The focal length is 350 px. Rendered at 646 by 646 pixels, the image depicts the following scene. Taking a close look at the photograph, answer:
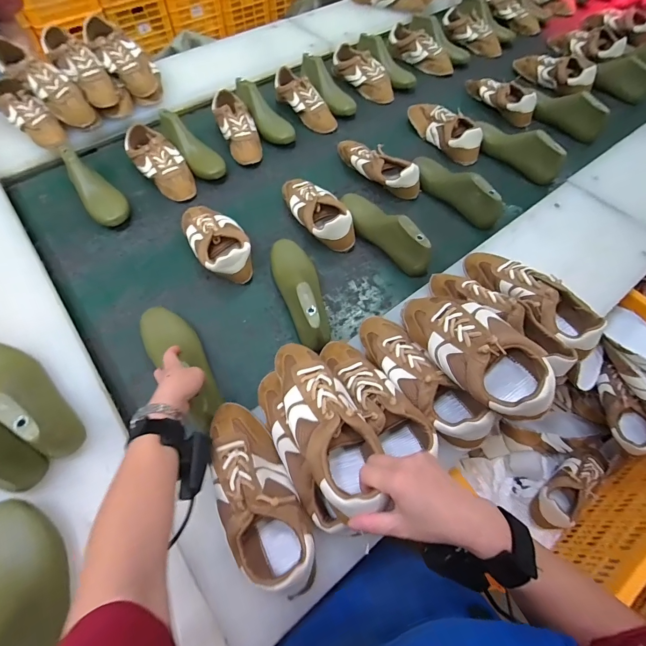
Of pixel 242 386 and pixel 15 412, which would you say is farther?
pixel 242 386

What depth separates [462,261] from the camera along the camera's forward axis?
66.3 cm

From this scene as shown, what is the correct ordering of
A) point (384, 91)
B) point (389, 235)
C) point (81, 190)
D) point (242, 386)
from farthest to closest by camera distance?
point (384, 91) → point (81, 190) → point (389, 235) → point (242, 386)

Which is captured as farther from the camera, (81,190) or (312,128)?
(312,128)

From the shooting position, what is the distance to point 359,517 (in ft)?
1.123

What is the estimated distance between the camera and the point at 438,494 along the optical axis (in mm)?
326

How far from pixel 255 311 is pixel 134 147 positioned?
21.05 inches

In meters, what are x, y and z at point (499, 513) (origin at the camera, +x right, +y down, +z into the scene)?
(0.168, 0.181, 0.333)

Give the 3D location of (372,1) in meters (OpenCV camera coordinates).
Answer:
(0.177, -1.156, 1.256)

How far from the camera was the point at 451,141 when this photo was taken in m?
0.871

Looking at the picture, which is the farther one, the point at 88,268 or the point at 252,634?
the point at 88,268

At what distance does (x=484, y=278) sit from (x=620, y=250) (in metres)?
0.357

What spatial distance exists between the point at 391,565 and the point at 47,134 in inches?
44.72

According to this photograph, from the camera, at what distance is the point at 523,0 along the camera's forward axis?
1.285m

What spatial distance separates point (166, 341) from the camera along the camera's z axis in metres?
0.585

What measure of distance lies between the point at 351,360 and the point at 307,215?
352mm

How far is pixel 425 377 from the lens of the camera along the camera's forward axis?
1.572ft

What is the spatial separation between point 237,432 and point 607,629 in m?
0.420

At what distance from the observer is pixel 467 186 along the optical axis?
2.495ft

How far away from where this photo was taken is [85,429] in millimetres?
519

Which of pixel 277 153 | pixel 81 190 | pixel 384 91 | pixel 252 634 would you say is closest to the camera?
pixel 252 634

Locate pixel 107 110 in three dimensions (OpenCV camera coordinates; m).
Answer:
(-0.555, -0.547, 0.898)

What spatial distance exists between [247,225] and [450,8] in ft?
3.793
